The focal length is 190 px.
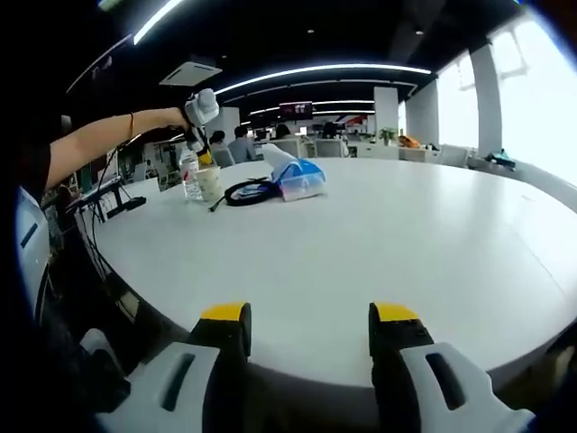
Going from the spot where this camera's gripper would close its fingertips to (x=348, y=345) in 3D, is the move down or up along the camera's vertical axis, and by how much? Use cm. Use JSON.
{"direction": "down", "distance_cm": 3.4}

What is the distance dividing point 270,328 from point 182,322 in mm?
84

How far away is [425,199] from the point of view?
1.243 feet

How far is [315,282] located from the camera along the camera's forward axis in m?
0.18

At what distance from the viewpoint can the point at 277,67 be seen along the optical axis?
3326 mm

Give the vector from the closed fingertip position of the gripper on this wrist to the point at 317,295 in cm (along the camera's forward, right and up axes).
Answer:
(3.8, 0.2, -1.3)

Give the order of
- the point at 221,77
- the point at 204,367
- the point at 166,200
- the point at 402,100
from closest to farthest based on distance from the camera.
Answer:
the point at 204,367 → the point at 166,200 → the point at 221,77 → the point at 402,100

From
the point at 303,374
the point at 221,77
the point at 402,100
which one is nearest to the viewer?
the point at 303,374

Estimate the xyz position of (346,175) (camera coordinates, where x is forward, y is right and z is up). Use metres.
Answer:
(0.649, 0.152, 0.161)

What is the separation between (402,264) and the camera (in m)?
0.19

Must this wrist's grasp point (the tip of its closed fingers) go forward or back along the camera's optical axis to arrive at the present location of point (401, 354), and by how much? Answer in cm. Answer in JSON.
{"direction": "back", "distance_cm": 7.4}

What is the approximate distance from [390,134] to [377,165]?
335.8 centimetres

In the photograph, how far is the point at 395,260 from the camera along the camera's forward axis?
19.9cm

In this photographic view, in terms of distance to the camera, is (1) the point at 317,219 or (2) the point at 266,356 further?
(1) the point at 317,219

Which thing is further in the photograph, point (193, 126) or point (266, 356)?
point (193, 126)

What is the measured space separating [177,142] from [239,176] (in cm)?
550.1

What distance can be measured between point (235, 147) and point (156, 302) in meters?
2.99

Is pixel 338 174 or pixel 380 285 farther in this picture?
pixel 338 174

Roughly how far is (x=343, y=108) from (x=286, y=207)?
5938mm

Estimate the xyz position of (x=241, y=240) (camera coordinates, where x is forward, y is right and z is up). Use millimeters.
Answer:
(270, -92, -28)

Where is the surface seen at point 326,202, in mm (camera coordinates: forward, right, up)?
(392, 48, 38)

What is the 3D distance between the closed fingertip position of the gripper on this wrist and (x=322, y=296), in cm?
3.8

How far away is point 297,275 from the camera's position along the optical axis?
194 mm

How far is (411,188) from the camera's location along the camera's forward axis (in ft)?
1.55

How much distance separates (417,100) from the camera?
3955 millimetres

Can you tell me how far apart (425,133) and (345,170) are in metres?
4.96

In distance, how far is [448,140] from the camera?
3.07 meters
